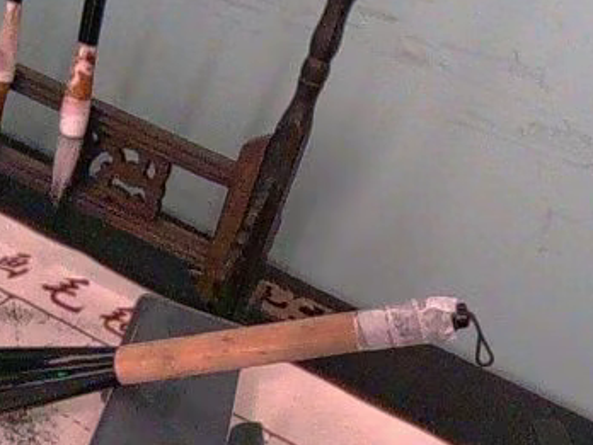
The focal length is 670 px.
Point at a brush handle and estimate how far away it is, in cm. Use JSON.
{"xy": [414, 323], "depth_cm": 21.1}
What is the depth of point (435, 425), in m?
0.373
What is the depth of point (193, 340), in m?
0.219
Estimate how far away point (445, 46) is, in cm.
38.3
